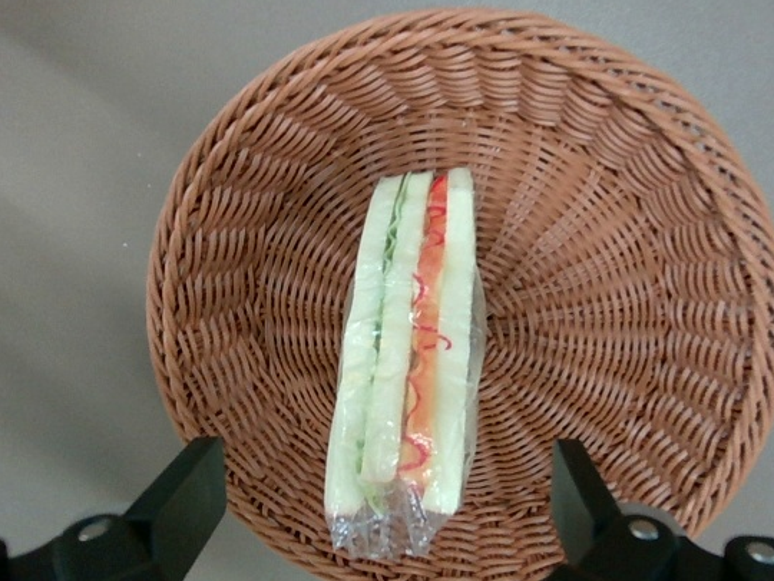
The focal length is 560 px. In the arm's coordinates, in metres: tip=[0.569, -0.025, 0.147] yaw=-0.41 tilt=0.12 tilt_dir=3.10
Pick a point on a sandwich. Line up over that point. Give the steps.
Sandwich: pixel (407, 353)
Going straight down, the gripper lands at: (412, 387)
Error right in the image ≈ -0.003 m
Error up in the image ≈ 0.010 m
Image right, in the arm's axes = (cos(yaw), sin(yaw)) = (cos(-0.41), sin(-0.41)) = (0.917, -0.399)
Image up, in the arm's axes = (-sin(yaw), cos(yaw)) = (0.399, 0.917)
Move = error right × image right + error up × image up = -0.003 × (0.917, -0.399) + 0.010 × (0.399, 0.917) = (0.001, 0.010) m
New position = tip + move = (0.569, -0.025) + (0.001, 0.010) = (0.570, -0.015) m
Distance to move = √(0.001² + 0.010²) = 0.010 m
Lined up before moving (within 0.02 m)? 0.010 < 0.02, so yes
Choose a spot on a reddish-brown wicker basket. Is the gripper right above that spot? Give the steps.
Reddish-brown wicker basket: pixel (251, 217)
Going straight down, the gripper lands at: (412, 387)
Error right in the image ≈ -0.093 m
Error up in the image ≈ 0.053 m
Image right, in the arm's axes = (cos(yaw), sin(yaw)) = (cos(-0.41), sin(-0.41)) = (0.917, -0.399)
Image up, in the arm's axes = (-sin(yaw), cos(yaw)) = (0.399, 0.917)
Move = error right × image right + error up × image up = -0.093 × (0.917, -0.399) + 0.053 × (0.399, 0.917) = (-0.064, 0.086) m
New position = tip + move = (0.569, -0.025) + (-0.064, 0.086) = (0.505, 0.061) m
Distance to move = √((-0.064)² + 0.086²) = 0.107 m
Lined up (within 0.02 m)? 0.107 ≥ 0.02, so no
